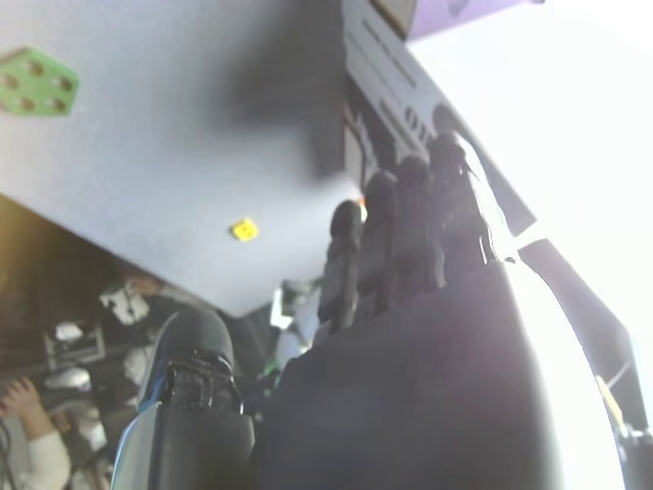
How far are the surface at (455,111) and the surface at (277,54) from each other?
Estimated: 0.169 metres.
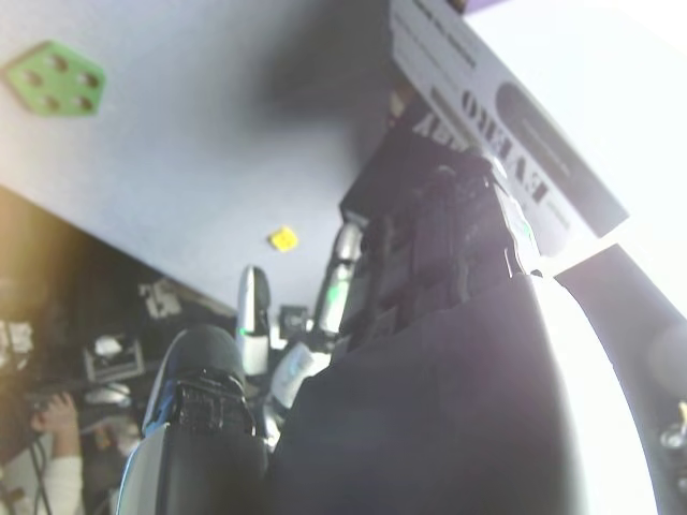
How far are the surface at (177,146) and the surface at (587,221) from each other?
Estimated: 0.300 metres.
